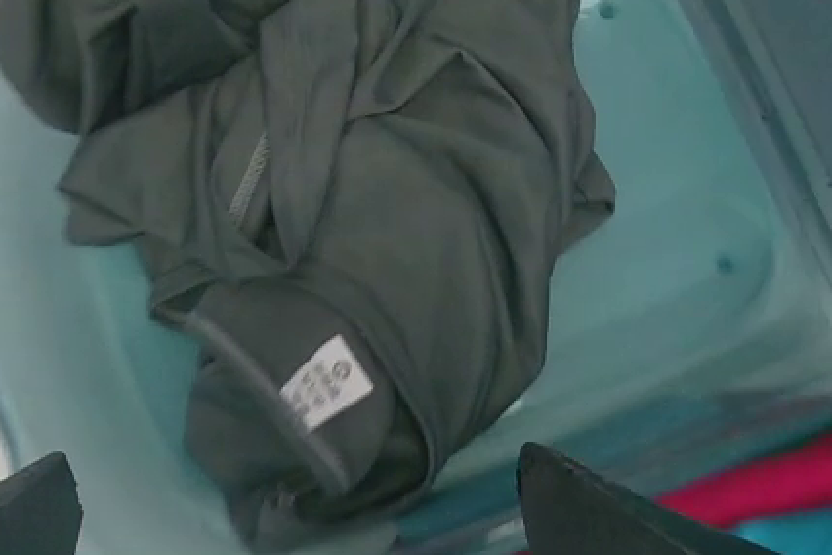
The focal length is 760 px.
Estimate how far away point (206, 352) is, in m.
0.318
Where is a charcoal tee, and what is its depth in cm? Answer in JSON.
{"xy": [362, 208], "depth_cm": 29.2}
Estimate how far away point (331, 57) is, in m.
0.295
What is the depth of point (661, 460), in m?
0.248
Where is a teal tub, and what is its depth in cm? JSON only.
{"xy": [694, 247], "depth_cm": 32.9}
